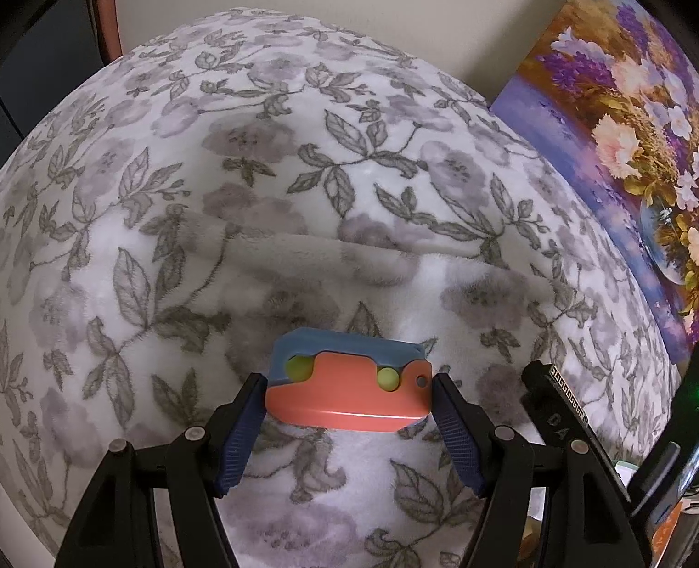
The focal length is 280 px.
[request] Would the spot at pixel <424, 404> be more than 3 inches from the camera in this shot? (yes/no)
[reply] yes
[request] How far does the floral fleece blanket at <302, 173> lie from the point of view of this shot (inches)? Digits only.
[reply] 7.0
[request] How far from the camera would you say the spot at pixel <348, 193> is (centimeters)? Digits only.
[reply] 17.9
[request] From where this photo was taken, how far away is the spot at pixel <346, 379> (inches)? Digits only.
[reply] 4.1
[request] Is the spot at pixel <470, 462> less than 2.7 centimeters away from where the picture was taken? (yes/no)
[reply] no
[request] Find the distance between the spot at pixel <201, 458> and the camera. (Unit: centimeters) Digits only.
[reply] 5.8
